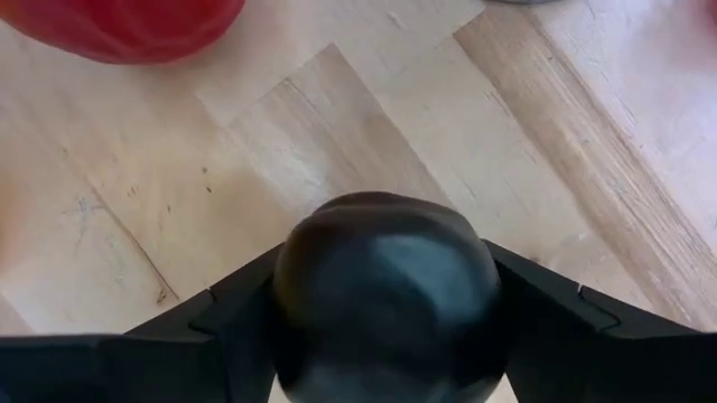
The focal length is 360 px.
Weighing the surface at (140,197) against the surface at (351,294) for camera distance, the nearer is the surface at (351,294).
The camera sees the surface at (394,80) at a depth of 112 mm.
Along the camera's viewing axis, the surface at (35,50) is 111 mm out.
The surface at (668,112) lies at roughly 113 mm from the camera.
The surface at (63,290) and the surface at (140,197) sit about 41 mm from each other.
Measured from the camera, the surface at (354,59) is 112 mm away.
The depth of the surface at (63,290) is 118 mm.
